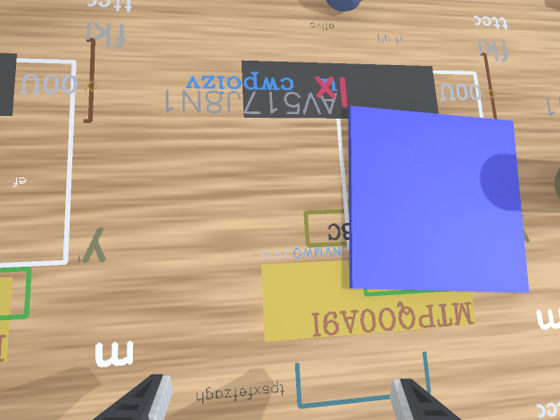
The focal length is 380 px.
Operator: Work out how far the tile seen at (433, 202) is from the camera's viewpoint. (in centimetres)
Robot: 18.3 centimetres.
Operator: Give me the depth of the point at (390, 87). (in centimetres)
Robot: 19.6 centimetres.
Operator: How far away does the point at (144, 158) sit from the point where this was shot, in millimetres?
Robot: 171 millimetres.
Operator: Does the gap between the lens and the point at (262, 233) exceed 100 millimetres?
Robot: Yes.
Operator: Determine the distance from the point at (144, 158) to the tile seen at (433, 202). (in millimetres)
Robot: 139 millimetres.
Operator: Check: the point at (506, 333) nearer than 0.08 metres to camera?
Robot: No.
